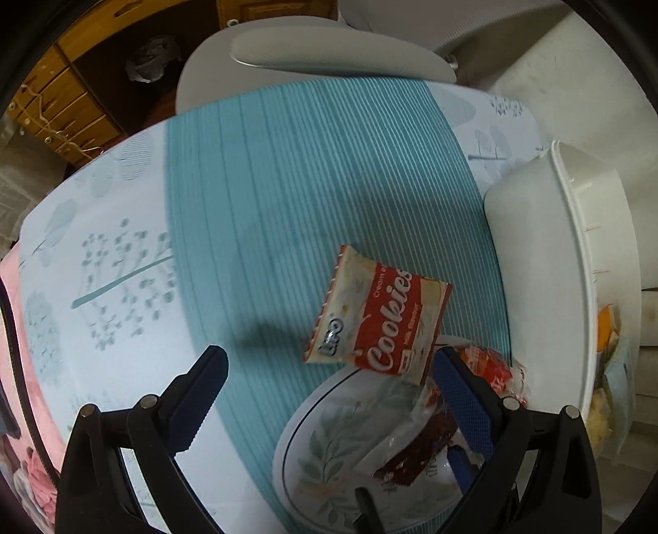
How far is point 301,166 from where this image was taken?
0.148 meters

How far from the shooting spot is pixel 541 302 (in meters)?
0.128

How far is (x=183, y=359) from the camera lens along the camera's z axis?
0.130 metres

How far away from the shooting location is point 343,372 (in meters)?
0.145

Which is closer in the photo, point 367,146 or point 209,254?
point 209,254

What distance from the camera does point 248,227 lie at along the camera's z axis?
5.56 inches

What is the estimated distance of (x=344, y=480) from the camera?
0.139 meters

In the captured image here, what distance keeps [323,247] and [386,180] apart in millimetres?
64

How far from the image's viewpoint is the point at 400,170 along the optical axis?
0.160 m

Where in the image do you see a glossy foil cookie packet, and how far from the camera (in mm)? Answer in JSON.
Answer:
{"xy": [381, 318], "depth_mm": 137}

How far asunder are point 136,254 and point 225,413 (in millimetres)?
115

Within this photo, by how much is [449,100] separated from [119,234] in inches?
11.58

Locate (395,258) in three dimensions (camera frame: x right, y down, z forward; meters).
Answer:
(0.042, -0.013, 0.155)

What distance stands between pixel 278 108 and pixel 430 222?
0.443 ft

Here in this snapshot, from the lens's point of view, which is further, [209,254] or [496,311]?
[496,311]

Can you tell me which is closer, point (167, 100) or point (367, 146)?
point (367, 146)

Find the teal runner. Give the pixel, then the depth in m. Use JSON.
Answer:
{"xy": [309, 173], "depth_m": 0.149}

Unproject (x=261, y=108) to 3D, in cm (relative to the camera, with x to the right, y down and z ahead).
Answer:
(-4.8, -12.2, 14.6)

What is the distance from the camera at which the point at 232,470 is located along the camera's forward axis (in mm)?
128
